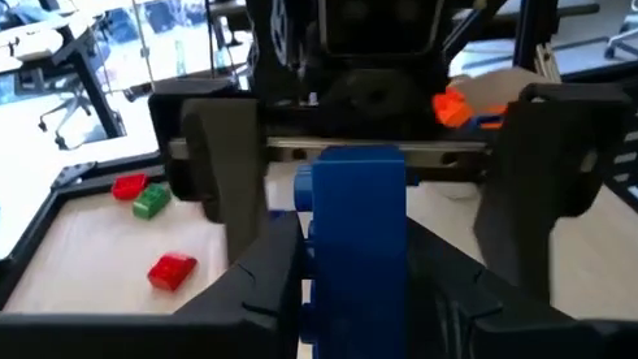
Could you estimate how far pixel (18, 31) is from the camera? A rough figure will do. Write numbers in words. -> One hundred eighty-eight centimetres
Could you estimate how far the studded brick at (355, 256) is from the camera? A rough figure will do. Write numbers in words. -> Nine centimetres
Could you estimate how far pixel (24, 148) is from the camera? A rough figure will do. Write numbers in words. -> Two hundred seventy-nine centimetres
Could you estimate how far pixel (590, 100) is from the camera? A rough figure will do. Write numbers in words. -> Fourteen centimetres
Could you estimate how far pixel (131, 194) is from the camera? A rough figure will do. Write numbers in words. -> Sixty-one centimetres
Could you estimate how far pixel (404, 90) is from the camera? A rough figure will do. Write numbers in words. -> Seventeen centimetres
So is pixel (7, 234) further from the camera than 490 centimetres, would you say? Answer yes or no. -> No
